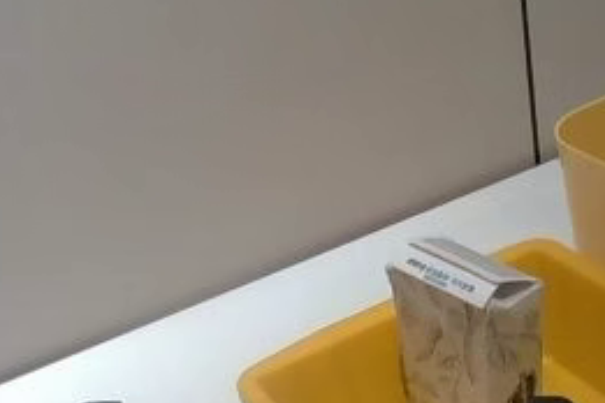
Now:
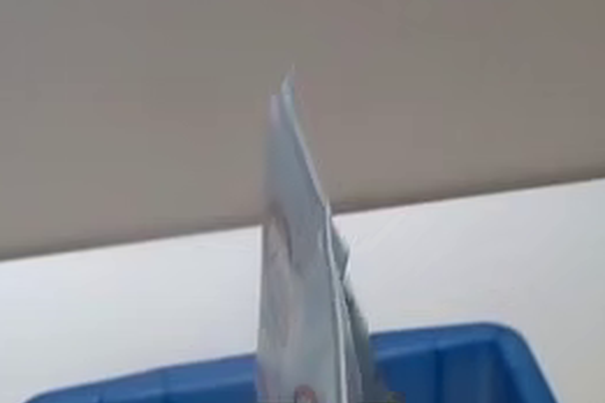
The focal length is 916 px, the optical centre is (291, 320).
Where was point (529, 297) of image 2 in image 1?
[200, 389]
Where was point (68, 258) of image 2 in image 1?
out of view
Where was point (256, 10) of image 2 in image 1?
out of view
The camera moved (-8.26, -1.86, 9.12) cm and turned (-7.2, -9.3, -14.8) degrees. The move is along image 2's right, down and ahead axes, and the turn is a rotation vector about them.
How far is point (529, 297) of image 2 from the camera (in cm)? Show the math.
Same point in image 1: (200, 389)
Lens distortion: small
With the camera's turn undone = (200, 389) rotated by (7.2, 9.3, 14.8) degrees = (348, 268)
Shift in x = 348 - 529 = -181 px
Pixels from centre = 348 - 291 = 57 px
Depth = (focal length * move right - pixels from centre * move ahead) / shift = (916 * (-8.26) - 57 * 9.12) / (-181) = (-7566.16 - 519.84) / (-181) = -8086 / (-181) = 44.7 cm
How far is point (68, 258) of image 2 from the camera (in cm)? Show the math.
Same point in image 1: out of view, so can't triangulate
Depth by eye: about 48.1 cm
